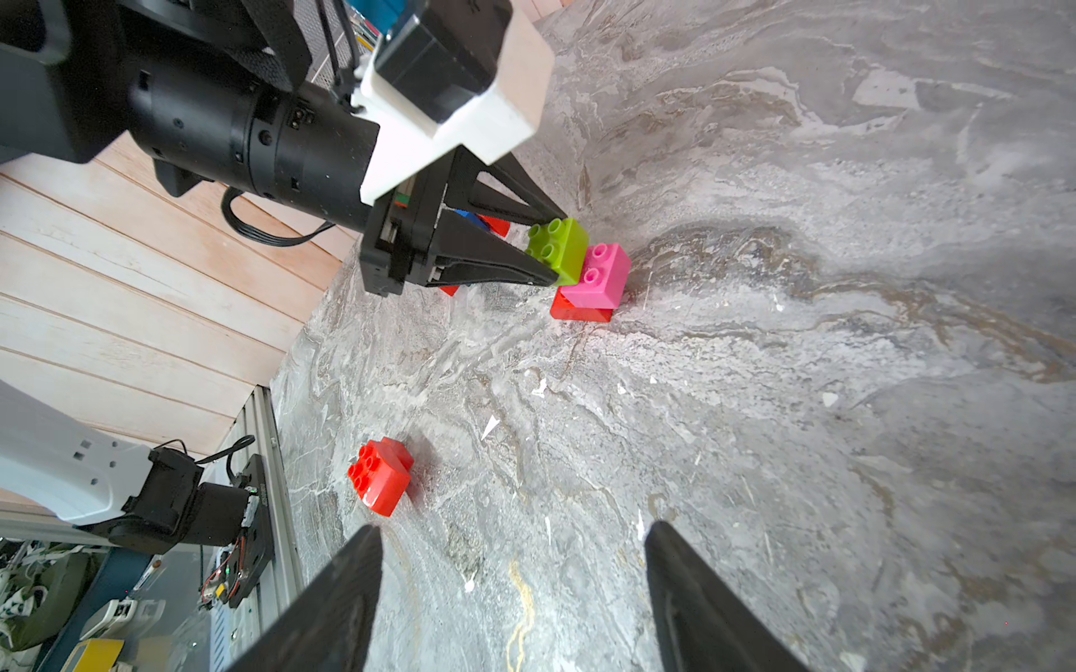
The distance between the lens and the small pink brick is 8.7 inches.
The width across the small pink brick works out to 1.1 inches.
